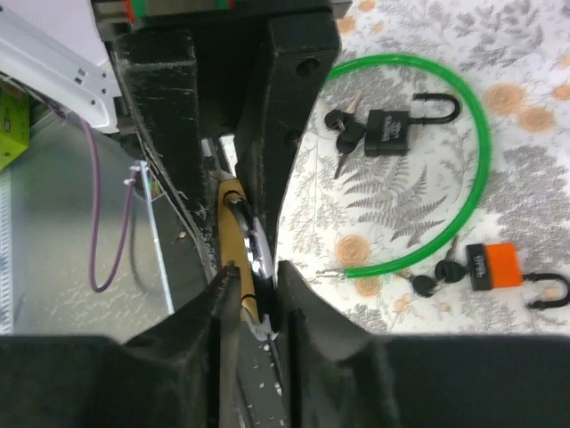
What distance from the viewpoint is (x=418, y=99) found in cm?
48.0

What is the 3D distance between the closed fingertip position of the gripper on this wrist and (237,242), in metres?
0.01

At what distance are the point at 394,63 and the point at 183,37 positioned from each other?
0.45 metres

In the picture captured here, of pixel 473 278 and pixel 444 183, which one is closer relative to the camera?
pixel 473 278

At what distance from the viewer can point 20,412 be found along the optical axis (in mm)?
29

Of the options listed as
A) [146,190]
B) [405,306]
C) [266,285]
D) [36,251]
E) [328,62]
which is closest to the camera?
[328,62]

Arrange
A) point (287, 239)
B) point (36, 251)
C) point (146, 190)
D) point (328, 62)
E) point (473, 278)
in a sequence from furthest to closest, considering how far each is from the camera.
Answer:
point (36, 251)
point (146, 190)
point (287, 239)
point (473, 278)
point (328, 62)

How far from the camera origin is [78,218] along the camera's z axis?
657 mm

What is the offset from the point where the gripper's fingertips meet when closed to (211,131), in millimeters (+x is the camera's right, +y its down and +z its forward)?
(-25, -59, 34)

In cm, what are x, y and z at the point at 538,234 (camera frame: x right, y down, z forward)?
(24.9, 2.0, 39.4)

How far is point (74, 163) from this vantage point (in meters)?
0.70

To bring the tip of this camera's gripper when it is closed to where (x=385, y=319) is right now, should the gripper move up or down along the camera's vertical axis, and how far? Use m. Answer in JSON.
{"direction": "down", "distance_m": 0.095}

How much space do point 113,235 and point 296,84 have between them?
0.57m

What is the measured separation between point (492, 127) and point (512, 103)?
33 millimetres

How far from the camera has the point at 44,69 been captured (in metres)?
0.39

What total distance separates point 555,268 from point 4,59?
0.58 metres

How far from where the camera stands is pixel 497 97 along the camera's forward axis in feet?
1.46

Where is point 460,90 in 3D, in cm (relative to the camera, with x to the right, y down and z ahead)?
(20.1, -14.2, 45.7)

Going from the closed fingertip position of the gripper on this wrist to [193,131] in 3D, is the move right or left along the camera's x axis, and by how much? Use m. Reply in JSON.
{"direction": "left", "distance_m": 0.020}

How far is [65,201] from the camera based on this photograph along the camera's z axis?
26.95 inches

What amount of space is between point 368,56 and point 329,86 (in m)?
0.06

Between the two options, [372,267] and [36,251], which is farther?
[36,251]

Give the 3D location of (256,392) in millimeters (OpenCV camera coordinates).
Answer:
(-35, 212, 452)

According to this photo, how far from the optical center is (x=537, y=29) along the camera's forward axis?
451 mm

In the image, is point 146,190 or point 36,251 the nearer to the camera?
point 146,190

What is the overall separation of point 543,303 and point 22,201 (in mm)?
858

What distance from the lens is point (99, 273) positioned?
1.974ft
